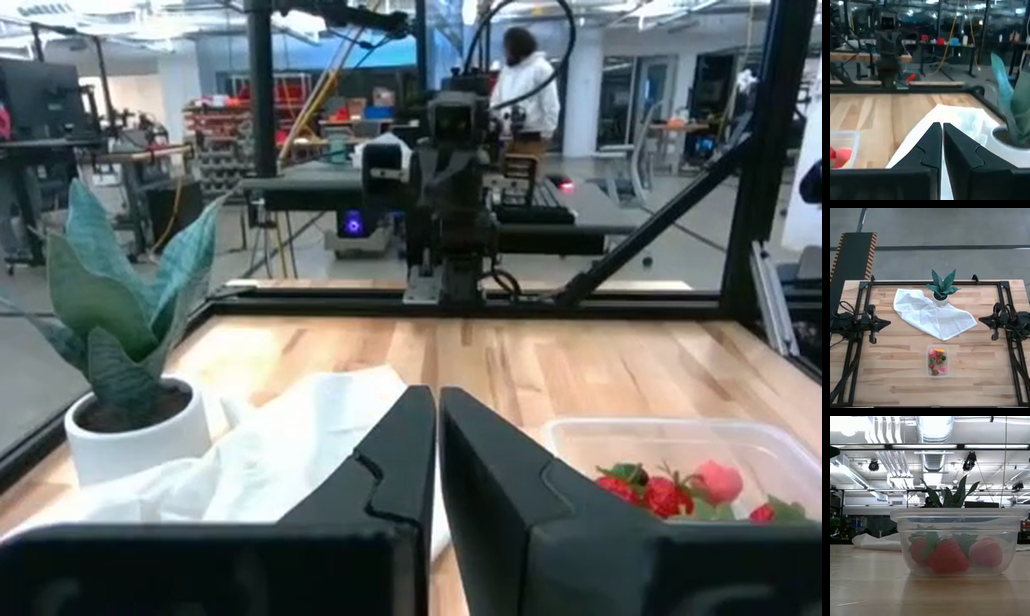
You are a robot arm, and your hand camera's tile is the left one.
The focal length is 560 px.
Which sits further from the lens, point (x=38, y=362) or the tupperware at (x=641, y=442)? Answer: Point (x=38, y=362).
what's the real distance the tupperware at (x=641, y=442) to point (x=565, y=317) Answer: Approx. 0.34 m.
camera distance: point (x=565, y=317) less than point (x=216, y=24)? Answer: Yes.
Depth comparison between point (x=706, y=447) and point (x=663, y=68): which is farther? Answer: Point (x=663, y=68).
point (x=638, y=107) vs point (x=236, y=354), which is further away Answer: Point (x=638, y=107).
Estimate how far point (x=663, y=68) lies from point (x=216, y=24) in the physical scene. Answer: Approx. 3.44 m.
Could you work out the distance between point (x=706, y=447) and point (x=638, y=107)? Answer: Approx. 4.43 m.
